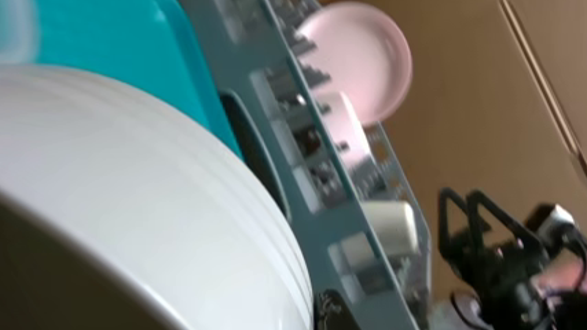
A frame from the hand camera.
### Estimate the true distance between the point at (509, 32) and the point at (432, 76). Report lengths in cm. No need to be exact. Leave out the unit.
19

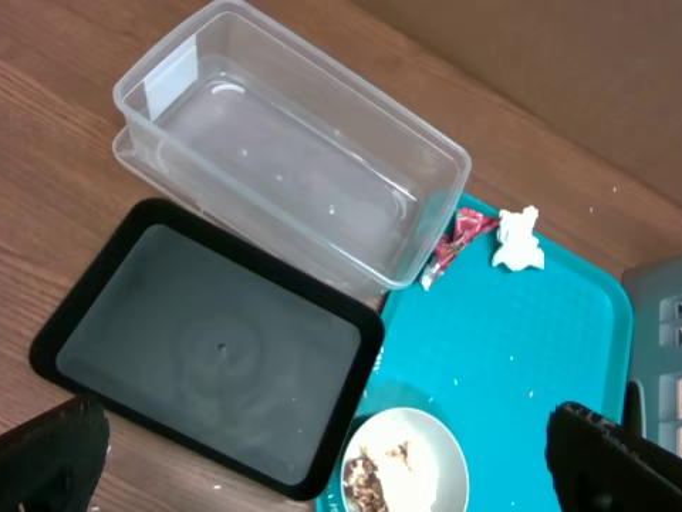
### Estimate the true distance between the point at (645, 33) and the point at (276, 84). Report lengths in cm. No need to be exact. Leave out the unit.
44

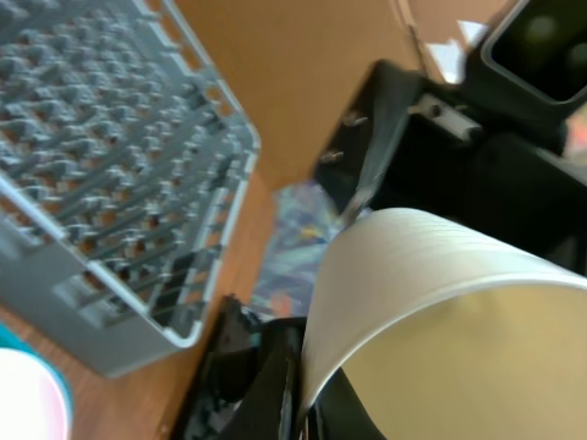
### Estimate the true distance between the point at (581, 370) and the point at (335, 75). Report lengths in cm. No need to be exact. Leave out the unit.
80

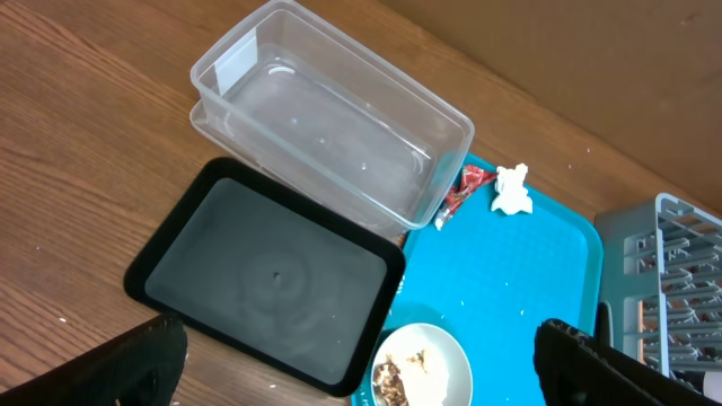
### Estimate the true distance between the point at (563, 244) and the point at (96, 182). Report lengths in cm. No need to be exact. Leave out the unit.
65

